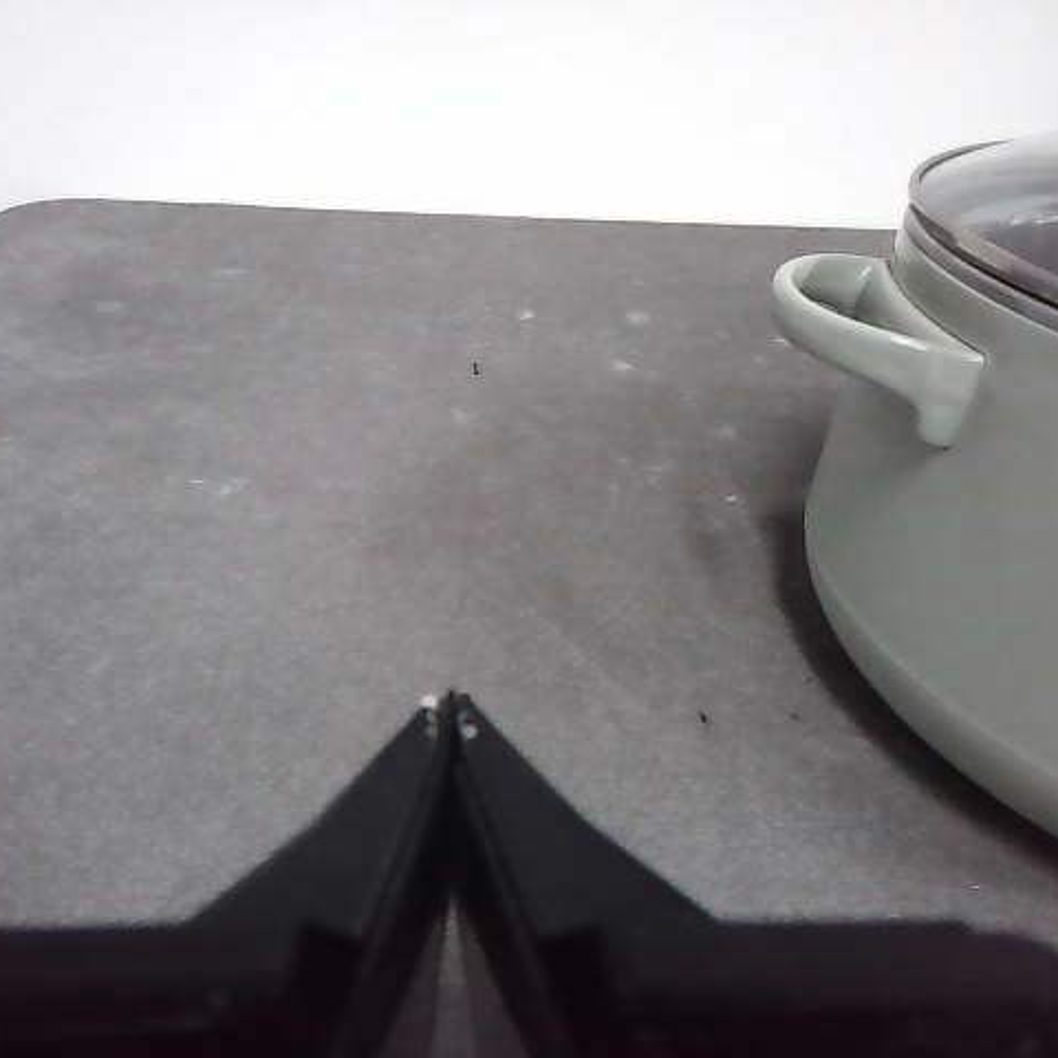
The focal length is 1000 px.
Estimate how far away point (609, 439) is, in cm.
45.2
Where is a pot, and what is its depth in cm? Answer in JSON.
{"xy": [997, 505], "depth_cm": 23.6}
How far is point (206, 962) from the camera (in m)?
0.055
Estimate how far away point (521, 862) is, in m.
0.088
